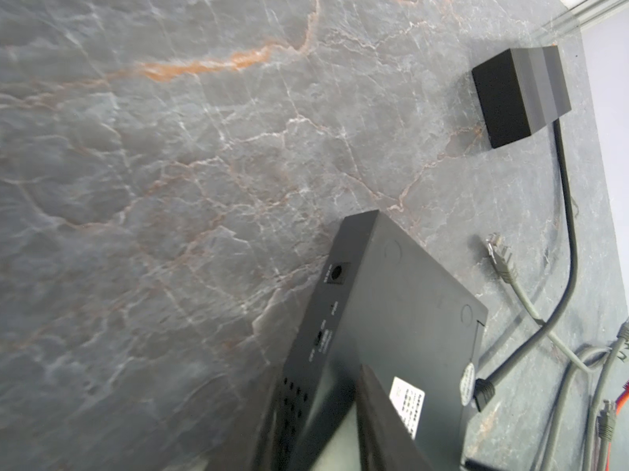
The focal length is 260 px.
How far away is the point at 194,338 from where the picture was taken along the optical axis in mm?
93

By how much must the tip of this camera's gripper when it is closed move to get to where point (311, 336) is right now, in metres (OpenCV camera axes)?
(0.000, -0.013, 0.008)

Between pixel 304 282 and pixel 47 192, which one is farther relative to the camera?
pixel 304 282

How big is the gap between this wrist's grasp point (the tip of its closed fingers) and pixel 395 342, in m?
0.04

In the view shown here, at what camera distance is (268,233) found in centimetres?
11.1

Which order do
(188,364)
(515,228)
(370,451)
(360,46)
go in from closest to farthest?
1. (370,451)
2. (188,364)
3. (360,46)
4. (515,228)

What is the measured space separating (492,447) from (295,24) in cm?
28.1

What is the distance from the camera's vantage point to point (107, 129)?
3.31 inches

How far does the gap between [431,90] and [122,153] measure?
0.626 ft

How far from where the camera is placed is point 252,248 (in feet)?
0.35

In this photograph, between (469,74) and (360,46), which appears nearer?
(360,46)

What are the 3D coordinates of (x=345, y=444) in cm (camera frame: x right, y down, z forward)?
(0.7, 4.6, 6.4)

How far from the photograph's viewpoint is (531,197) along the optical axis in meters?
0.27

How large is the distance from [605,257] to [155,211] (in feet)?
2.04

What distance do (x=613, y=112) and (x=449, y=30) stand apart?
0.52 meters

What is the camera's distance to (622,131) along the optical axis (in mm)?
478

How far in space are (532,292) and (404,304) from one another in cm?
22.2

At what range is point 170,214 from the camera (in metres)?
0.09

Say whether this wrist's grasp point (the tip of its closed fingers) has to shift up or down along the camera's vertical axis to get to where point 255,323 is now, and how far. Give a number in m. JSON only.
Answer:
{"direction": "up", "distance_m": 0.017}

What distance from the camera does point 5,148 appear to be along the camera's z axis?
2.82 inches

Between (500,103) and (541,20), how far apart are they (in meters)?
0.26

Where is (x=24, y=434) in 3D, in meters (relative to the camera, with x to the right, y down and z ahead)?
(-0.076, 0.049, 0.070)

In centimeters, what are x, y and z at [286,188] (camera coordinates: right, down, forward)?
(-1.2, -1.9, 11.8)

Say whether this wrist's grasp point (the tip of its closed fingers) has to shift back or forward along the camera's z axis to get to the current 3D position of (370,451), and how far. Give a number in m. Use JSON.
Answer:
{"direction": "back", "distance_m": 0.029}

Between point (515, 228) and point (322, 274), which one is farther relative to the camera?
point (515, 228)

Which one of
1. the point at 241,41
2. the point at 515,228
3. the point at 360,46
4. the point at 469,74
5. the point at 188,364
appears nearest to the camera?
the point at 188,364

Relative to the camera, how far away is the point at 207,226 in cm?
9.9
